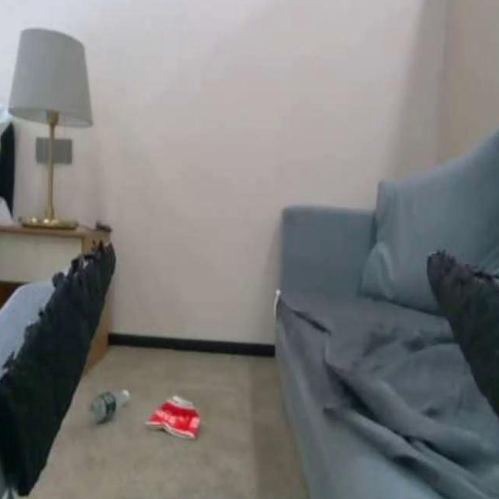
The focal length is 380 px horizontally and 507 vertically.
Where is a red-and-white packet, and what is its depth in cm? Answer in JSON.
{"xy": [176, 416], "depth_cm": 121.2}
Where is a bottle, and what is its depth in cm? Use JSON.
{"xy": [107, 403], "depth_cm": 120.7}
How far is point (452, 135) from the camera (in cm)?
172.5
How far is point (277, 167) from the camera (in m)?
1.871
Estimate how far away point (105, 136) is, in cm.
185.5
